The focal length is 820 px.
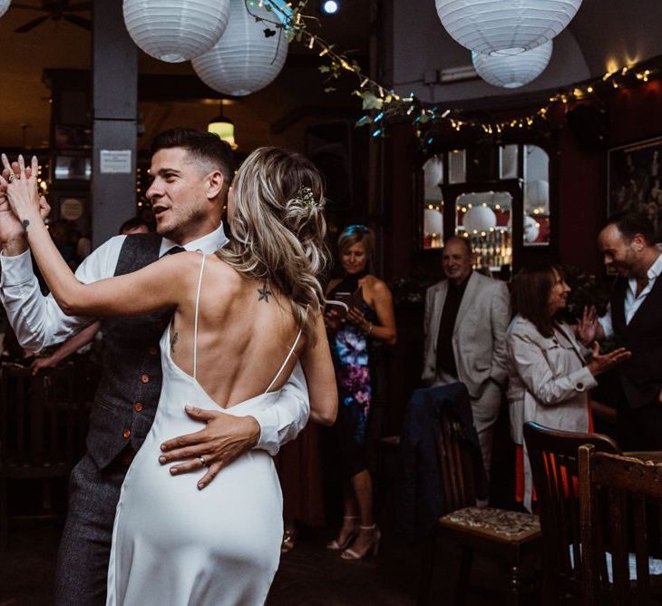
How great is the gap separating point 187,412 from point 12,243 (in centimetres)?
49

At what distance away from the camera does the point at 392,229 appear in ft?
27.5

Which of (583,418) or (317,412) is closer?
(317,412)

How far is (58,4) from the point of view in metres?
7.36

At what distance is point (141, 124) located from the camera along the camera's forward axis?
17.8 feet

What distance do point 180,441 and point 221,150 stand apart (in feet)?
2.34

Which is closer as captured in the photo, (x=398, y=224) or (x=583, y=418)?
(x=583, y=418)

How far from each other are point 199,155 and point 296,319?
452 mm

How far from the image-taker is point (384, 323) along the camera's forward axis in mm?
4316

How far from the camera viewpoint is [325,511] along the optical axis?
4.87 metres

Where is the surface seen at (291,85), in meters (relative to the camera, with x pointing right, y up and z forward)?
(-0.50, 2.76, 10.39)

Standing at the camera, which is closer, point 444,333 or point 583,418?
point 583,418

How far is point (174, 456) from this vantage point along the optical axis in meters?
1.56

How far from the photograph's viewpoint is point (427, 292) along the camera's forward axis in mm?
5309

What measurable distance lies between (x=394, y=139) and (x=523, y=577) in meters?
6.10

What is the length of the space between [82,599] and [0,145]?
1646cm

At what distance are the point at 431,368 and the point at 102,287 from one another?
368cm

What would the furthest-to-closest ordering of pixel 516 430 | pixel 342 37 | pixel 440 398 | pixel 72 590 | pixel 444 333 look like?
pixel 342 37 > pixel 444 333 > pixel 516 430 > pixel 440 398 > pixel 72 590

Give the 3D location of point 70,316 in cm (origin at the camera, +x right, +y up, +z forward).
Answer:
(-53, -3, 165)

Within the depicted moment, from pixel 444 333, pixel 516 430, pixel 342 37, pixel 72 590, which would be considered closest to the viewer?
pixel 72 590

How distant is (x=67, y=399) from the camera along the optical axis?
4.00 meters

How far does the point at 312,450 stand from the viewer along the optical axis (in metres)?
4.20

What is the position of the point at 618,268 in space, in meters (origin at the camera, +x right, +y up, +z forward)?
(1.31, 0.15, 3.72)
